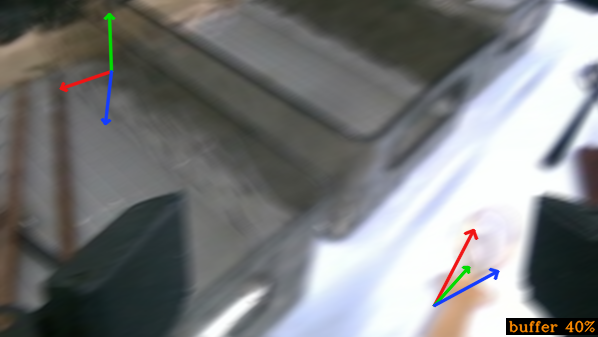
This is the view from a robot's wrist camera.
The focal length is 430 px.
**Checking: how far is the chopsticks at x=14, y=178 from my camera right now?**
24.3 cm.

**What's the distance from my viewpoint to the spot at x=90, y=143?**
26.8 cm.

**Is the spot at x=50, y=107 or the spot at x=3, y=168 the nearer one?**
The spot at x=3, y=168.

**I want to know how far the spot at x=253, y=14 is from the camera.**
40.1 cm.

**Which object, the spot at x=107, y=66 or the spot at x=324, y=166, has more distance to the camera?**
The spot at x=107, y=66.

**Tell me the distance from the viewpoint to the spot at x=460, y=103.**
27.8 cm.

